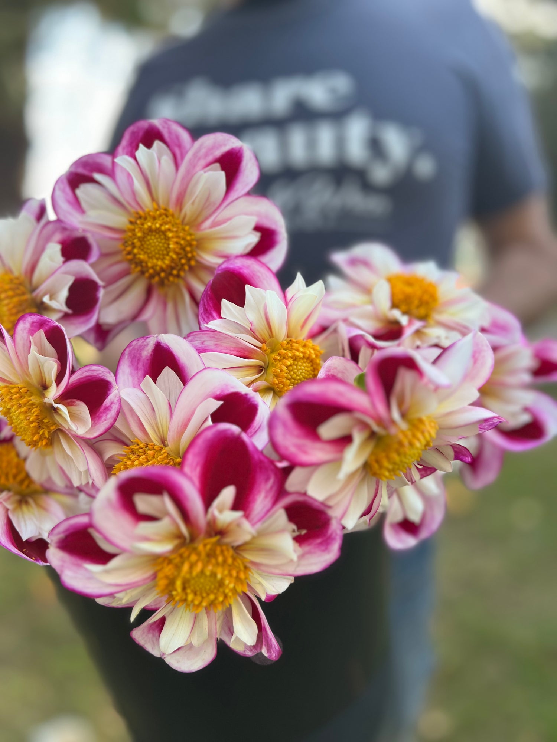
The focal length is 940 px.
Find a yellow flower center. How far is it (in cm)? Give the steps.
Pixel: (202, 575)
Edge pixels: (156, 578), (250, 572)
Apparent size = √((250 − 156)² + (578 − 572)²) = 94 px
True size ≈ 3.3 cm
Distance from the camera = focal length × true size ÷ apparent size = 940 × 3.3 ÷ 94 = 33.0 cm
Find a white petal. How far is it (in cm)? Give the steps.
Pixel: (176, 629)
Edge pixels: (165, 653), (185, 608)
Apparent size = √((185 − 165)² + (653 − 608)²) = 49 px
True size ≈ 1.8 cm
Distance from the camera = focal length × true size ÷ apparent size = 940 × 1.8 ÷ 49 = 34.5 cm
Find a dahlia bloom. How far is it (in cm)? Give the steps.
Pixel: (196, 547)
Edge pixels: (58, 572), (337, 523)
Apparent size = √((337 − 58)² + (572 − 523)²) = 283 px
True size ≈ 9.8 cm
Distance from the camera = focal length × true size ÷ apparent size = 940 × 9.8 ÷ 283 = 32.6 cm
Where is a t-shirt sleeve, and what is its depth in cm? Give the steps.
Pixel: (502, 129)
Edge pixels: (493, 23), (508, 206)
Apparent size = √((508 − 493)² + (206 − 23)²) = 184 px
True size ≈ 19.3 cm
Distance from the camera = focal length × true size ÷ apparent size = 940 × 19.3 ÷ 184 = 98.6 cm
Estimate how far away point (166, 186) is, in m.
0.382
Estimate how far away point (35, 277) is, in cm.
38.6
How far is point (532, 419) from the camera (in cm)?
44.4
